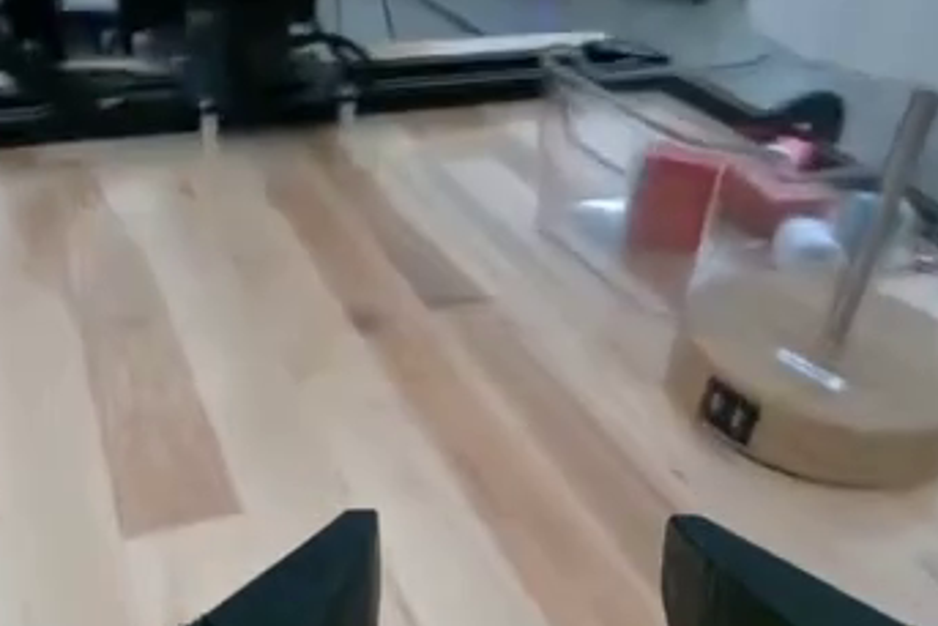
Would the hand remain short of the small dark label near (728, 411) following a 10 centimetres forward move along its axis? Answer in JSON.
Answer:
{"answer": true}
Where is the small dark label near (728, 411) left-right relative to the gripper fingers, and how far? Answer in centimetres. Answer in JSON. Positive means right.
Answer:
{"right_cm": 11.7}
